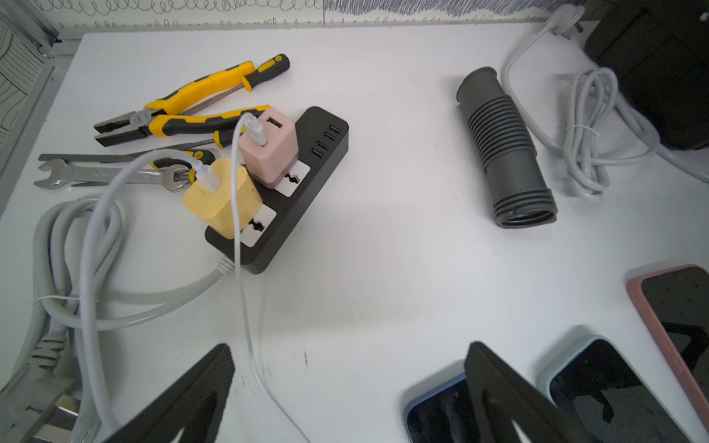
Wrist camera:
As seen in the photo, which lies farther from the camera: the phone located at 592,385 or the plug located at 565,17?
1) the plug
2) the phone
1)
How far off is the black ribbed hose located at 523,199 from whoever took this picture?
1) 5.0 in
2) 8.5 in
2)
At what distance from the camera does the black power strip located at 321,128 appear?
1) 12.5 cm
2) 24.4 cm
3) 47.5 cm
2)
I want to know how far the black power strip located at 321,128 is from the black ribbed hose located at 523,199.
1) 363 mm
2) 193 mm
2)
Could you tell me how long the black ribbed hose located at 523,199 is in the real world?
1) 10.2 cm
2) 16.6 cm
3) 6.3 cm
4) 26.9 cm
2)
